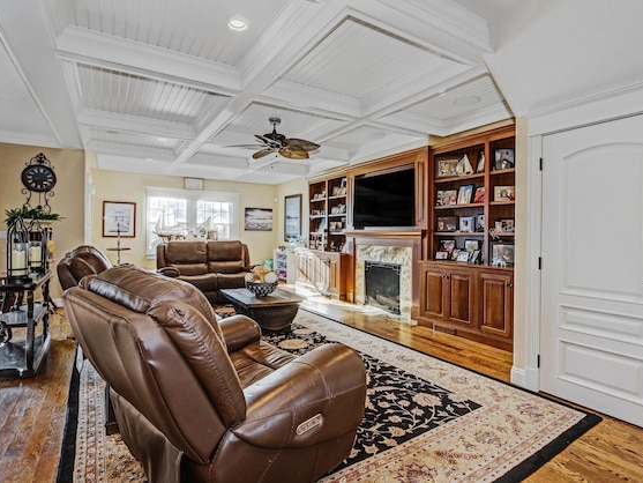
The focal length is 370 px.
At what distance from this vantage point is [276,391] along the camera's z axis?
1419 mm

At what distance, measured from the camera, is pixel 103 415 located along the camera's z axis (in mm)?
2423

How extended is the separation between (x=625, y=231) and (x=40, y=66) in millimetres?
4466

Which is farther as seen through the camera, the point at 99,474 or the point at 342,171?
the point at 342,171

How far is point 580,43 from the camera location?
92.8 inches

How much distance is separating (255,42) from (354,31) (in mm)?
778

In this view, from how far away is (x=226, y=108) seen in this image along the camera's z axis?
391 cm

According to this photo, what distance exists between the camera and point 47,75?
10.4 feet

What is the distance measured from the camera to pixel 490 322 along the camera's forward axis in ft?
13.3

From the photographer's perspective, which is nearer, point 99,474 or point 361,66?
point 99,474

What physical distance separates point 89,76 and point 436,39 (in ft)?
10.5

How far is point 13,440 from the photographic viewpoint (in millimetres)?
2144

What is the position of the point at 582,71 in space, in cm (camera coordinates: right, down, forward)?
(175, -114, 248)

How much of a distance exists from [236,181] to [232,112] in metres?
5.44

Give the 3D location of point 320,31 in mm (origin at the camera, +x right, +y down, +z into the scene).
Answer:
(-7, -1342, 2401)

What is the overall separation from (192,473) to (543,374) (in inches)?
104

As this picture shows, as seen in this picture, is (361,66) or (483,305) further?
(483,305)

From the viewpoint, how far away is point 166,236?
26.5 feet

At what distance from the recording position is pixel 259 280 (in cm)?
448

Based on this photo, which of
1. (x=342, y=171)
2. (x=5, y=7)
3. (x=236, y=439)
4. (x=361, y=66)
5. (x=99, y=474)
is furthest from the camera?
(x=342, y=171)

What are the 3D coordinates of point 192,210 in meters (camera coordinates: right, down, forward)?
(-3.00, -0.71, 8.77)

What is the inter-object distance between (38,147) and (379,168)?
199 inches

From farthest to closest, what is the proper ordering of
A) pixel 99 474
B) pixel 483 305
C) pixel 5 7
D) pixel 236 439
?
pixel 483 305 → pixel 5 7 → pixel 99 474 → pixel 236 439
